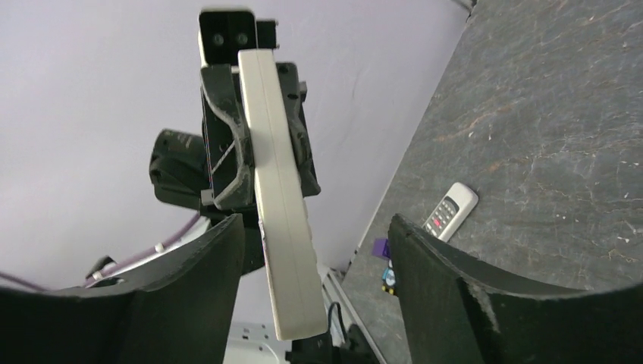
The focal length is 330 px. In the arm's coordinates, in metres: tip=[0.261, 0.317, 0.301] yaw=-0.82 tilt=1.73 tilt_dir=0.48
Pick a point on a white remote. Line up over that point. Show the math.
White remote: at (459, 202)
Spot straight below the gripper: (316, 219)
Gap right in the image: about -0.060 m, ignoring height (the point only appears right of the landing spot because of the viewpoint)
Gap up in the image: about 0.267 m
Image right, in the arm's axes = (cos(yaw), sin(yaw)) = (cos(-0.82), sin(-0.82)) = (0.682, -0.731)
Image up, in the arm's axes = (-sin(yaw), cos(yaw)) = (0.731, 0.682)
Move = gap right * image right + gap up * image up = -0.060 * (0.682, -0.731) + 0.267 * (0.731, 0.682) = (0.154, 0.226) m
Target = tip + move = (0.261, 0.317) + (0.154, 0.226) = (0.415, 0.543) m
Distance to move = sqrt(0.154^2 + 0.226^2) = 0.273 m
Already lined up (within 0.02 m)? 0.273 >= 0.02, so no
